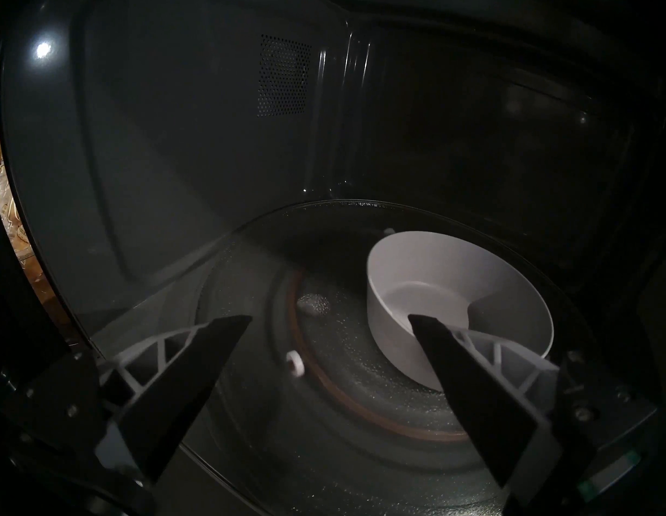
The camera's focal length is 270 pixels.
I'd like the distance from the camera to the point at (116,340). Report lengths in centimeters. Answer in JSON. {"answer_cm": 15.1}
How far away from the viewer does the point at (358,428) sit? Report lengths in centimeters. Answer in JSON. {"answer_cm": 13.3}
If I'm looking through this camera, how far away is the point at (520,376)? Report lengths in centimeters. Answer in JSON. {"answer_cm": 6.8}
Please tell me the depth of the point at (454,175) as seen from the camera. Report lengths in centimeters. Answer in JSON. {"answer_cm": 31.3}
